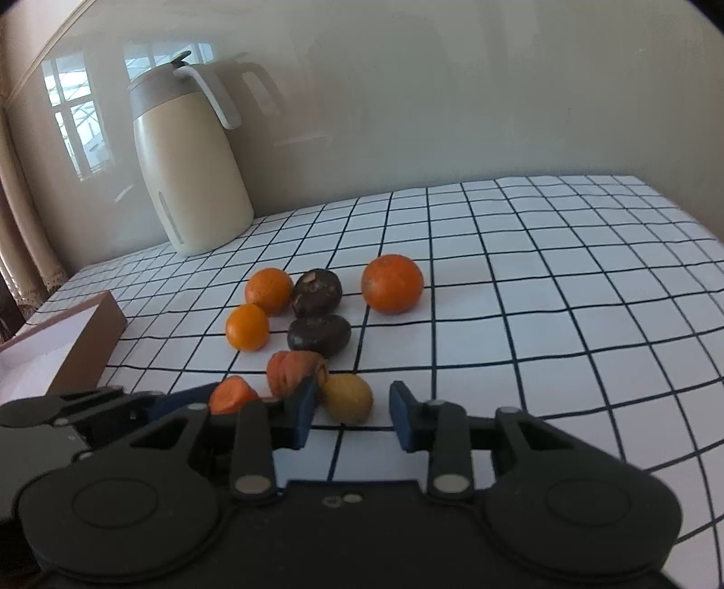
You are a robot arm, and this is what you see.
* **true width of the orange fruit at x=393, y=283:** 1.7 inches
